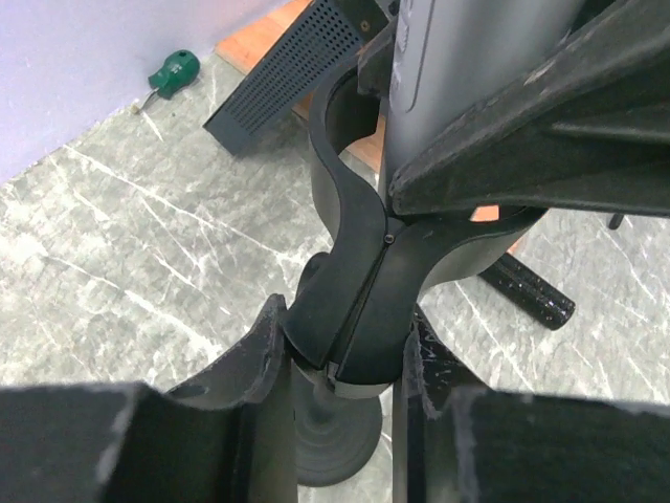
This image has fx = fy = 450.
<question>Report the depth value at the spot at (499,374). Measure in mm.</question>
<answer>The z-distance from the camera to the spot at (499,374) is 443 mm.</answer>
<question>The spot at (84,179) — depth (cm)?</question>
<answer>The z-distance from the camera to the spot at (84,179) is 47.5 cm.</answer>
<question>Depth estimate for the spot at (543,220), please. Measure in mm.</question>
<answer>The camera is separated from the spot at (543,220) by 541 mm.</answer>
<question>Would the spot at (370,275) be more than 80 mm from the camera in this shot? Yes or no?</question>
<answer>Yes.</answer>
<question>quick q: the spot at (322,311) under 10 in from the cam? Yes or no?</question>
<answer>Yes.</answer>
